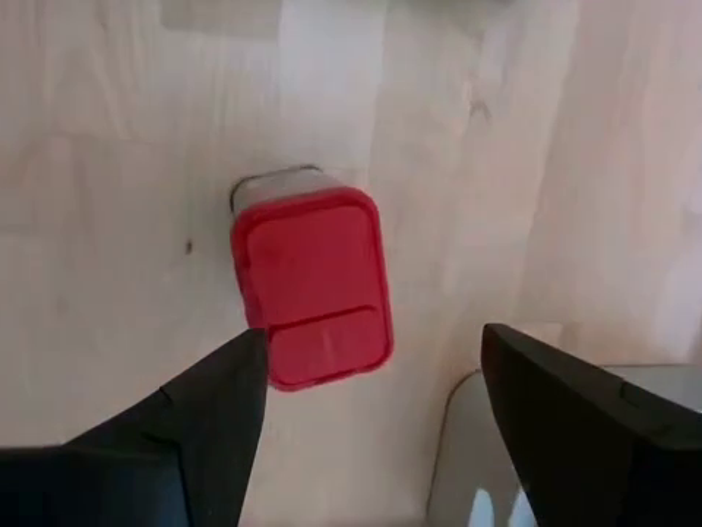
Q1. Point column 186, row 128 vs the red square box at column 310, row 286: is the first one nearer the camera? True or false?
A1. False

